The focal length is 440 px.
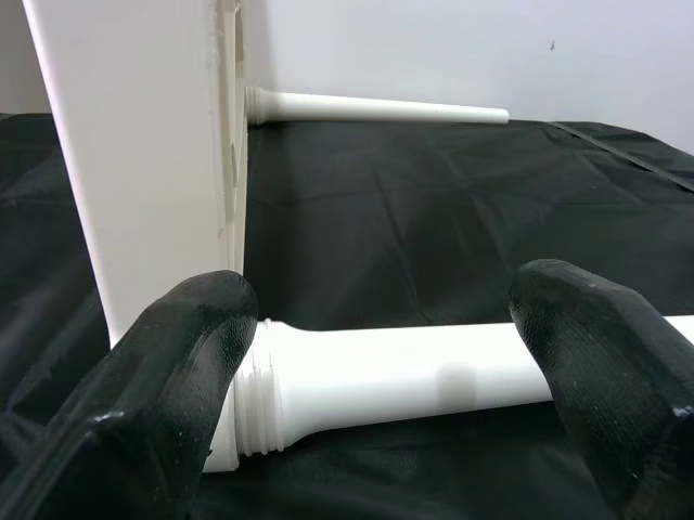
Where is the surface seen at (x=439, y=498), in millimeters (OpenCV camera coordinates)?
(28, 77, 140)

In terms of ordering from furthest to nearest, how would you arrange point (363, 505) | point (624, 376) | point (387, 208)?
point (387, 208) > point (363, 505) > point (624, 376)

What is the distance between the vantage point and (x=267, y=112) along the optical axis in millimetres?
537

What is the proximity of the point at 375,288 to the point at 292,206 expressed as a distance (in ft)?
0.377

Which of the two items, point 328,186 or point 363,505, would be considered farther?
point 328,186

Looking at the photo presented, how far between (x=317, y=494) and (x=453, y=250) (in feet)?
0.601

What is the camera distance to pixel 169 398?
60 mm

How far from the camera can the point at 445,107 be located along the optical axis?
0.597 m

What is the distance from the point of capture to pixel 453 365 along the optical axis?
0.158 metres

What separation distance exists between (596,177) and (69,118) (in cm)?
45.4

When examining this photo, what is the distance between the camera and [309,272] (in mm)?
244

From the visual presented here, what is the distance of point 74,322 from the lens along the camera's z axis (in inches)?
7.54

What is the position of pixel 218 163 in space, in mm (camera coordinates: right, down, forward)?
(-33, -24, 109)

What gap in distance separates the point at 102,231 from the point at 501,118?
0.597 metres

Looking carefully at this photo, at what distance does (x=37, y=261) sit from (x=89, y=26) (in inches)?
7.56

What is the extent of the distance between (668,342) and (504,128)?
57.7 centimetres

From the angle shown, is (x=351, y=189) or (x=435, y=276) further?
(x=351, y=189)

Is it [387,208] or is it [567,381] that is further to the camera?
[387,208]

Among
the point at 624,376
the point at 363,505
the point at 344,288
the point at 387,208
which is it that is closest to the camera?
the point at 624,376

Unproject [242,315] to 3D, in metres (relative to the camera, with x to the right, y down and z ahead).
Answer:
(-0.022, 0.011, 0.088)

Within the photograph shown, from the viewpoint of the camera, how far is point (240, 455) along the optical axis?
146 mm

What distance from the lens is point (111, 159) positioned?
0.103 metres

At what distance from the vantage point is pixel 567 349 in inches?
3.12
